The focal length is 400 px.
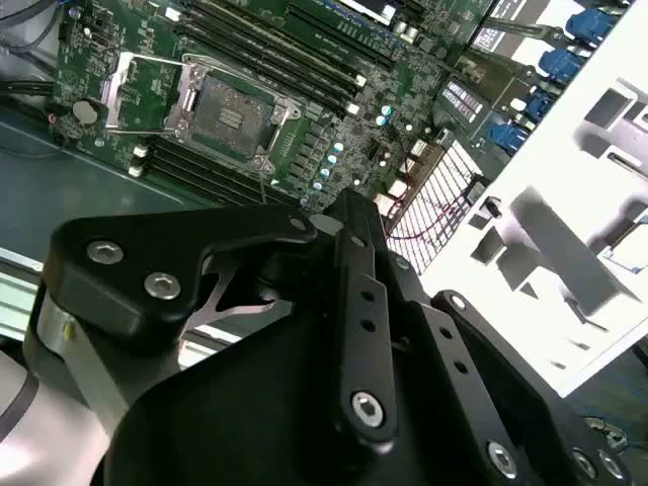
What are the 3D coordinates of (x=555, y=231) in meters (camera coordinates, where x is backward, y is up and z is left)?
(-0.356, 0.008, -0.208)

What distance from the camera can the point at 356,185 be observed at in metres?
0.367

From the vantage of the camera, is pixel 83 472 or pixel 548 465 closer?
pixel 548 465

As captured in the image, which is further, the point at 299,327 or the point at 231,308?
the point at 231,308

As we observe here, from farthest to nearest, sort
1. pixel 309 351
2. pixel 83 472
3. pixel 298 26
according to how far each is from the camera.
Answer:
pixel 83 472 > pixel 298 26 > pixel 309 351

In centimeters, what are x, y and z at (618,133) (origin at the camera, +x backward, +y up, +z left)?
(-34.5, 9.3, -25.7)

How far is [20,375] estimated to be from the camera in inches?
15.74

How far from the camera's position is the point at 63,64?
12.68 inches

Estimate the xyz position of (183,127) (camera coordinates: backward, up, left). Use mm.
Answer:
(-340, 96, 118)

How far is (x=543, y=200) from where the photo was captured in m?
0.384

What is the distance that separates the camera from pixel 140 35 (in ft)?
1.012

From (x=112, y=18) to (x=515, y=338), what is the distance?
1.721ft

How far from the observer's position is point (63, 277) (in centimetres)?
7.0

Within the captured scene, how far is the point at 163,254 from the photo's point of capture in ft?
0.266

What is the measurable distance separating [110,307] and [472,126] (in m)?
0.225

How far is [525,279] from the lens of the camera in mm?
386

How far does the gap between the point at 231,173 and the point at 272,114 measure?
0.067 metres

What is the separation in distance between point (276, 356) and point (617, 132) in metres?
0.394

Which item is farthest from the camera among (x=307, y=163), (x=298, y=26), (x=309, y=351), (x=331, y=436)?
(x=307, y=163)

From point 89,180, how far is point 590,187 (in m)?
0.453

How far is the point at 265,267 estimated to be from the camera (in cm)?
10.8

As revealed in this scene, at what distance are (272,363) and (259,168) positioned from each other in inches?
11.78

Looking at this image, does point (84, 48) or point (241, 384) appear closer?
point (241, 384)
